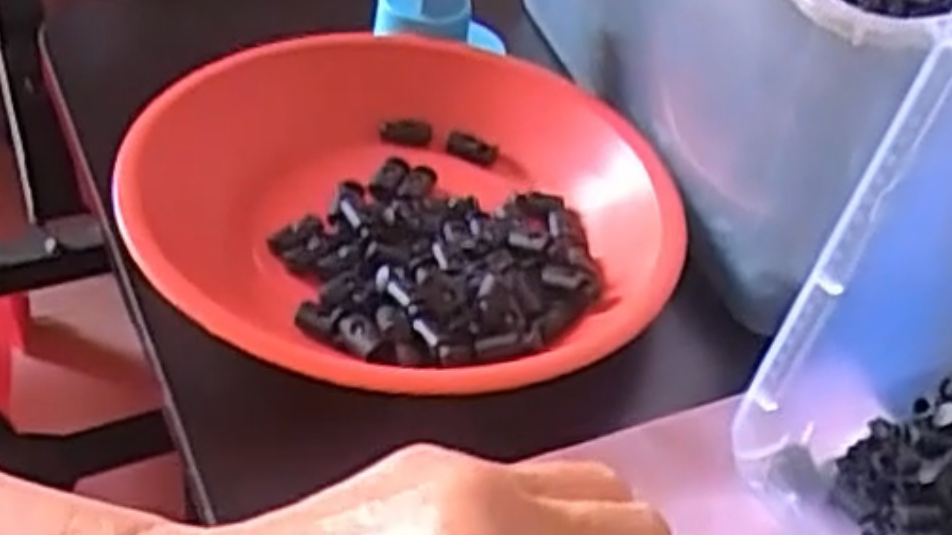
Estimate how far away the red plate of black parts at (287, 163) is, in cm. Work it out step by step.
Edges: (111, 207), (684, 207)
Physical size ≈ 20.7 cm
Size in the image = 684 - 111 = 573 px
Focal length ≈ 1290 px
Distance from the camera = focal length · physical size / size in the image = 1290 · 20.7 / 573 = 46.6 cm
